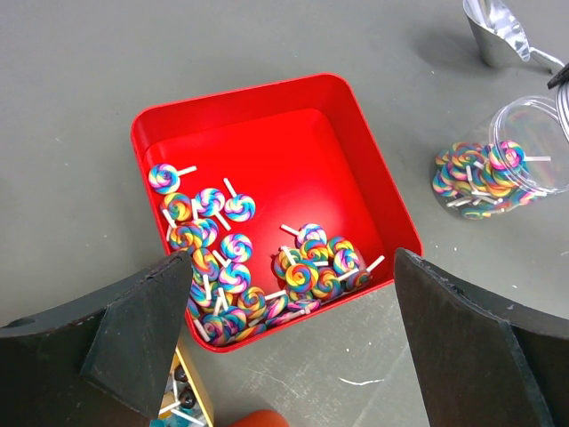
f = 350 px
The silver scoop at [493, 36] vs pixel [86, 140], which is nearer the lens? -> Closer: pixel [86, 140]
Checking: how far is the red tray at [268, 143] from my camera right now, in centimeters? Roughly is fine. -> The camera is 33 centimeters from the red tray at [268, 143].
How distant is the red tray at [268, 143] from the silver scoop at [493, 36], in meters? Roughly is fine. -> It comes to 0.27 meters.
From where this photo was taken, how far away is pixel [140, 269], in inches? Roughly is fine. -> It's roughly 11 inches from the lens.
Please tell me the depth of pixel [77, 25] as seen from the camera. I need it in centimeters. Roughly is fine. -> 33 centimeters.
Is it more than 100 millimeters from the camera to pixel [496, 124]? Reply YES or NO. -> YES
